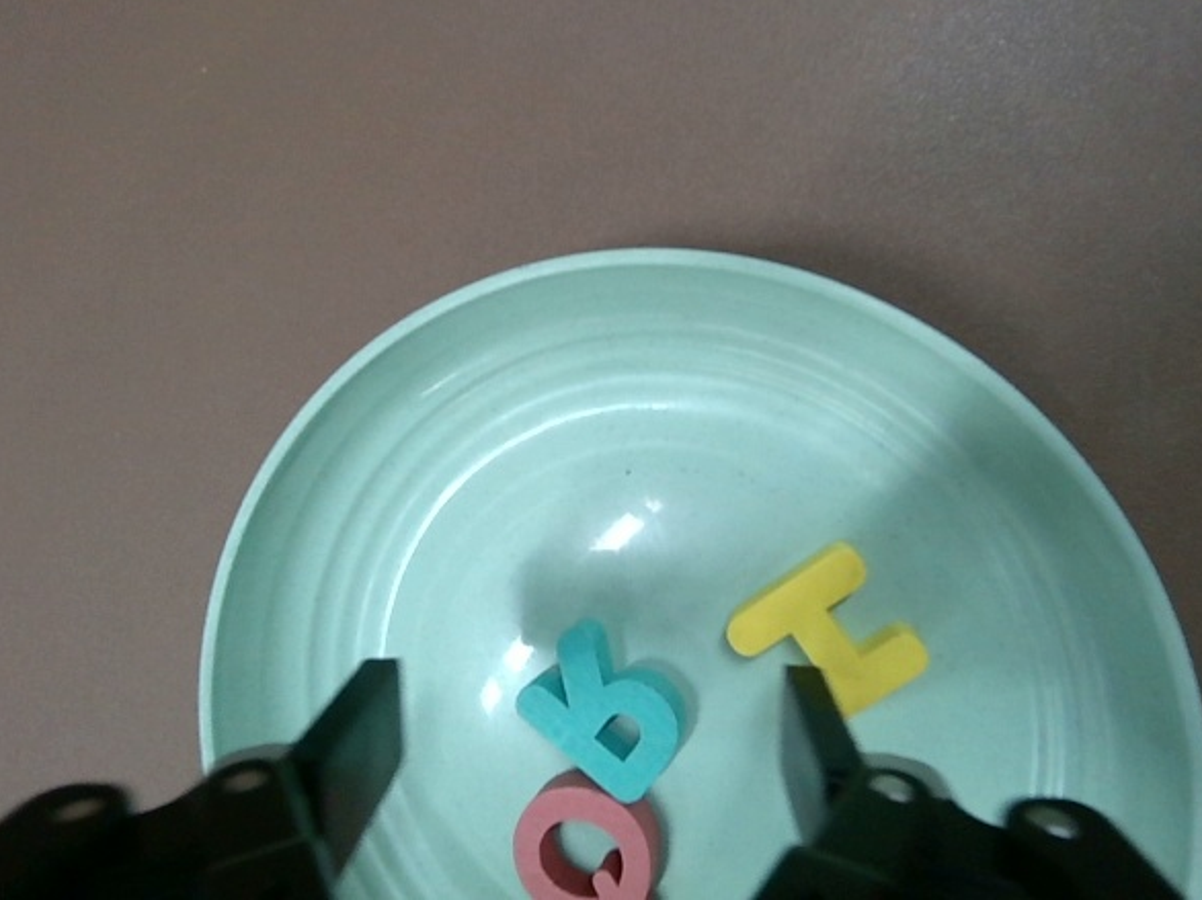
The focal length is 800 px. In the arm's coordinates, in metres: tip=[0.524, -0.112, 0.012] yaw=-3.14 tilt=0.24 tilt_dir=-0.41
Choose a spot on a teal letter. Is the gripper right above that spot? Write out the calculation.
Teal letter: pixel (606, 710)
Spot straight below the gripper: (604, 702)
Error right in the image ≈ 0.001 m
Error up in the image ≈ -0.002 m
Image right, in the arm's axes = (cos(yaw), sin(yaw)) = (cos(-3.14), sin(-3.14)) = (-1.000, -0.002)
Image up, in the arm's axes = (-sin(yaw), cos(yaw)) = (0.002, -1.000)
Move = error right × image right + error up × image up = 0.001 × (-1.000, -0.002) + (-0.002) × (0.002, -1.000) = (-0.001, 0.002) m
New position = tip + move = (0.524, -0.112) + (-0.001, 0.002) = (0.523, -0.110) m
Distance to move = √((-0.001)² + 0.002²) = 0.002 m
Lined up (within 0.02 m)? 0.002 < 0.02, so yes
